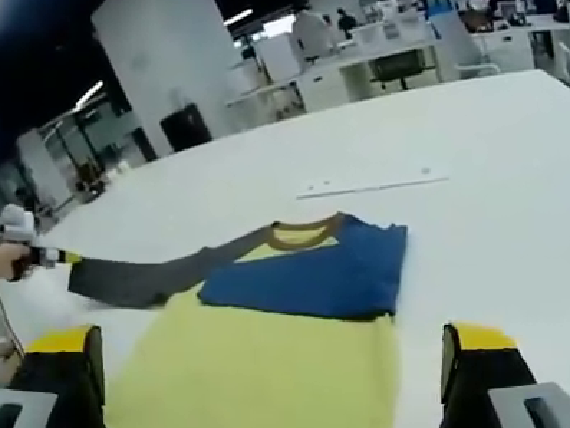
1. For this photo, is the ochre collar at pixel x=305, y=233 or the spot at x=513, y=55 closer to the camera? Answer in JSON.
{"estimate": "ochre collar at pixel x=305, y=233"}
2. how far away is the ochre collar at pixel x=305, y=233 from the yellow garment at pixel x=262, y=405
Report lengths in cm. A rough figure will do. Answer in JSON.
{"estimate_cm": 28}
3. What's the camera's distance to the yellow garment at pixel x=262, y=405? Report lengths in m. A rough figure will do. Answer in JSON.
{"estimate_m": 0.27}
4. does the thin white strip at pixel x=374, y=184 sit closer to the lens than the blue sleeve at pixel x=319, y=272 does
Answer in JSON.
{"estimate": false}
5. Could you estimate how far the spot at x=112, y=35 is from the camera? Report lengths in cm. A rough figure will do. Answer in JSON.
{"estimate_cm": 262}
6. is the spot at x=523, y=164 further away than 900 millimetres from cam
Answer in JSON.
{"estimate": false}
